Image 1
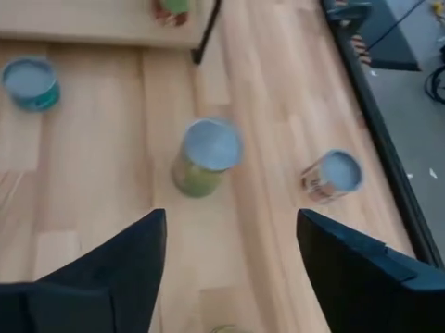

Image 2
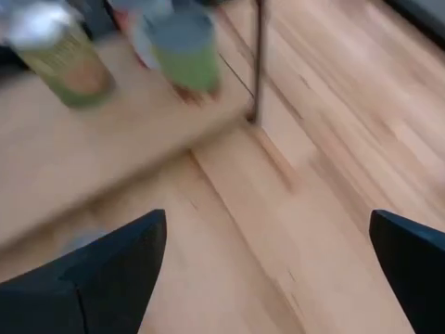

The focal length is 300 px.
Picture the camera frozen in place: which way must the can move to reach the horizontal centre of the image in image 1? right
